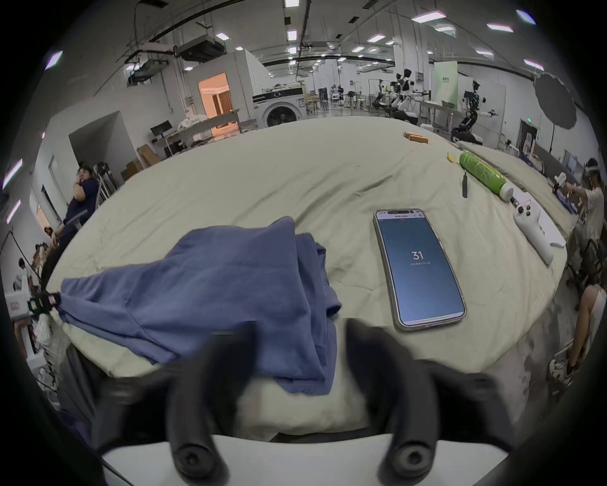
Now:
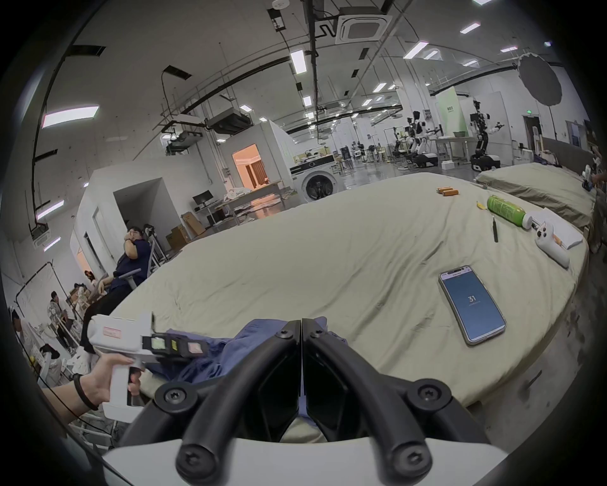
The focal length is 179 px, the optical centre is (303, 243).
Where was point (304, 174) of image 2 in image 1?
[267, 103]
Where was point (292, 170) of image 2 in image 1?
[255, 98]
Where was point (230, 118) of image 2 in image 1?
[202, 45]
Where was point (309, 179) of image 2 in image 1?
[271, 109]
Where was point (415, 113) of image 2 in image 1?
[407, 71]
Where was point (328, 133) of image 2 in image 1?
[308, 71]
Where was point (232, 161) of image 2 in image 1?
[197, 90]
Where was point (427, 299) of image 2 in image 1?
[349, 240]
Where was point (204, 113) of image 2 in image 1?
[174, 40]
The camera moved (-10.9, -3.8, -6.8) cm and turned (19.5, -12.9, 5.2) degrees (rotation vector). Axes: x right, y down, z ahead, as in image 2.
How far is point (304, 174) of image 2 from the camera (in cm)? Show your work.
In image 1: (267, 103)
Lens distortion: too large to triangulate
Depth ≈ 216.5 cm
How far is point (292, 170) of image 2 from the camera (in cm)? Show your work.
In image 1: (255, 98)
Lens distortion: too large to triangulate
Depth ≈ 216.2 cm
